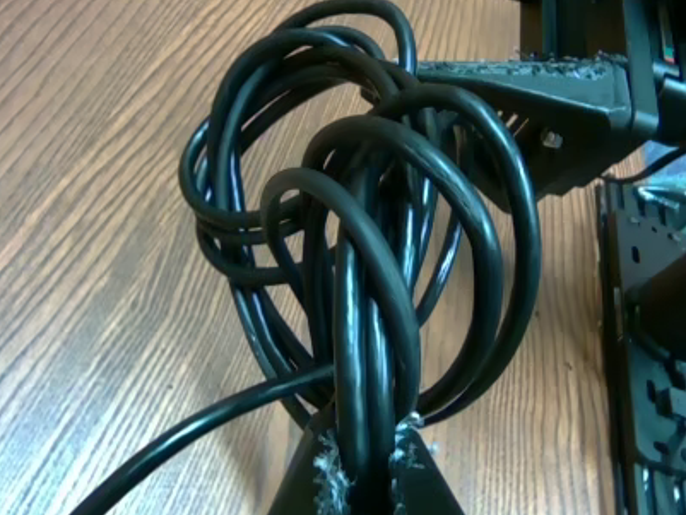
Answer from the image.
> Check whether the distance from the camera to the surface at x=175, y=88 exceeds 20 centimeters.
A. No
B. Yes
B. Yes
